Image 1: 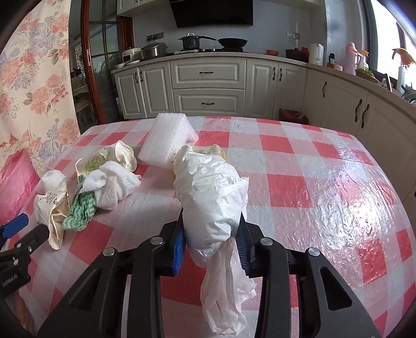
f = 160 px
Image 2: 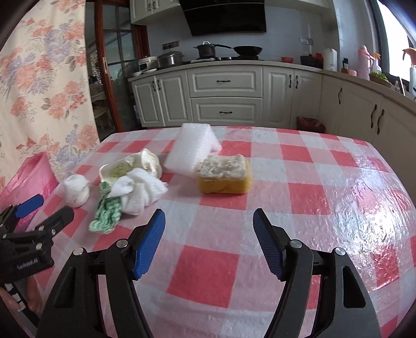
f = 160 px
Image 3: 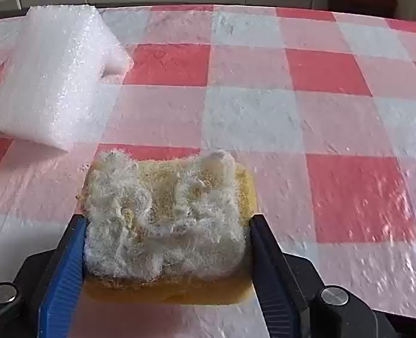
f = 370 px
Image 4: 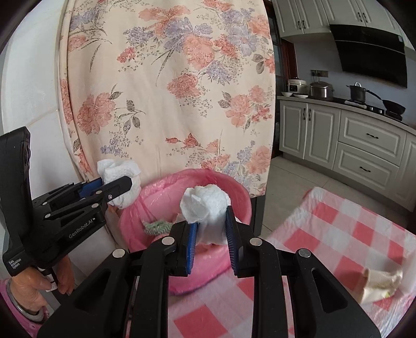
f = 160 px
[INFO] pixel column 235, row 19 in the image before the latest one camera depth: 303 mm
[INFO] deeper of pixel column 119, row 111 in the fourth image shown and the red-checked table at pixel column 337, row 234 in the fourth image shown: Pixel column 119, row 111 in the fourth image shown
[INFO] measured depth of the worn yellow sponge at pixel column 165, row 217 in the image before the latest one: 116 mm
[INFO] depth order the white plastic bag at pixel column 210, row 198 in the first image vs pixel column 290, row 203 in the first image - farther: Pixel column 290, row 203 in the first image
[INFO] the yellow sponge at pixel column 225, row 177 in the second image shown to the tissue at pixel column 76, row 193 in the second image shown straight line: 230 mm
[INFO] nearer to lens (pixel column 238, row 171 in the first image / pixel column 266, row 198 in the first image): Pixel column 266, row 198 in the first image
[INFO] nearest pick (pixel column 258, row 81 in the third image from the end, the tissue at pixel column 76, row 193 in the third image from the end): The tissue at pixel column 76, row 193 in the third image from the end
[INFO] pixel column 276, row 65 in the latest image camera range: 1681 mm
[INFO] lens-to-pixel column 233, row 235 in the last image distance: 81 mm
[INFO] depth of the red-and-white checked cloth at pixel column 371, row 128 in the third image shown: 212 mm
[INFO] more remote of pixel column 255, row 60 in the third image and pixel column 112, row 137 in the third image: Pixel column 255, row 60 in the third image
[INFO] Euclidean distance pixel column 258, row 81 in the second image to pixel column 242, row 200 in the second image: 1447 mm
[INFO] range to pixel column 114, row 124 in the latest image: 311 mm
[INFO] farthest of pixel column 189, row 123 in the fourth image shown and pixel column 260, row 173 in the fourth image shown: Pixel column 260, row 173 in the fourth image shown
